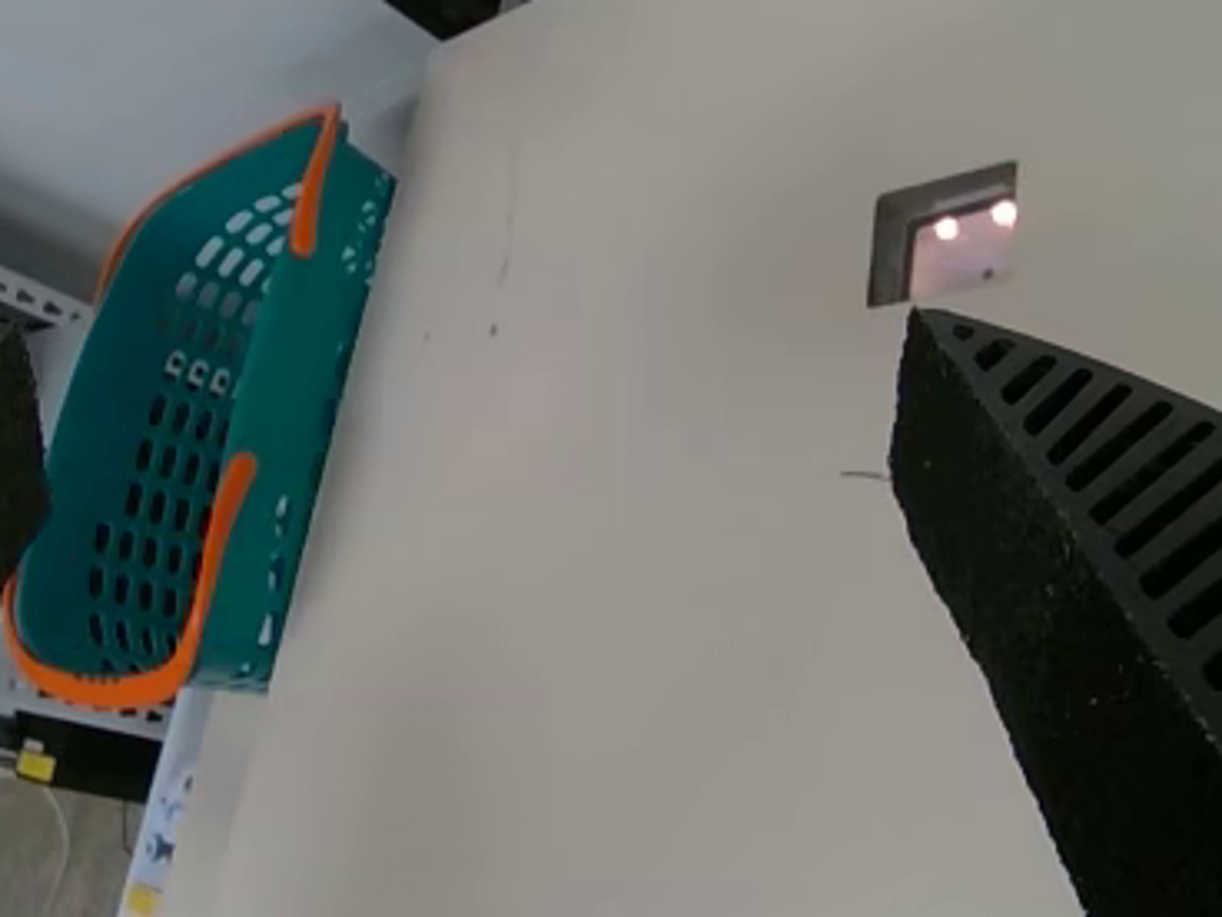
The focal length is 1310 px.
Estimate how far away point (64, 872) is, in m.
2.40
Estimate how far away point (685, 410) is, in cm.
56.7
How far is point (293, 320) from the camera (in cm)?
74.7
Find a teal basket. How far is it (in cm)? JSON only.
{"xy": [154, 579], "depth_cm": 92.7}
